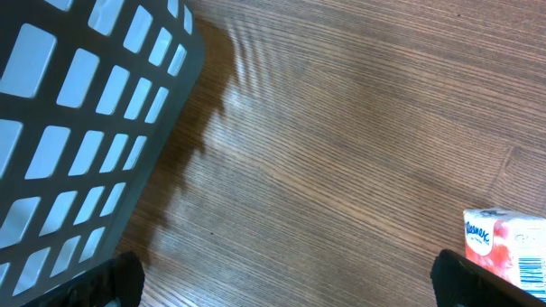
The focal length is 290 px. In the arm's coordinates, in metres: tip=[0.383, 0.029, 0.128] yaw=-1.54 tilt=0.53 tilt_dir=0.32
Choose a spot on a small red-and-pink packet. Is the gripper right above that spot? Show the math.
Small red-and-pink packet: pixel (512, 238)
Where the gripper would land: (317, 215)
Error right in the picture ≈ 0.113 m
Error up in the picture ≈ -0.004 m
Picture right, in the arm's axes = (cos(yaw), sin(yaw)) = (cos(-1.54), sin(-1.54)) = (0.031, -1.000)
Picture up, in the arm's axes = (-sin(yaw), cos(yaw)) = (1.000, 0.031)
Move = error right × picture right + error up × picture up = 0.113 × (0.031, -1.000) + (-0.004) × (1.000, 0.031) = (0.000, -0.113) m
Target = tip + move = (0.383, 0.029) + (0.000, -0.113) = (0.383, -0.084) m
Distance to move = √(0.000² + (-0.113)²) = 0.113 m
Lined up (within 0.02 m)? 0.113 ≥ 0.02, so no
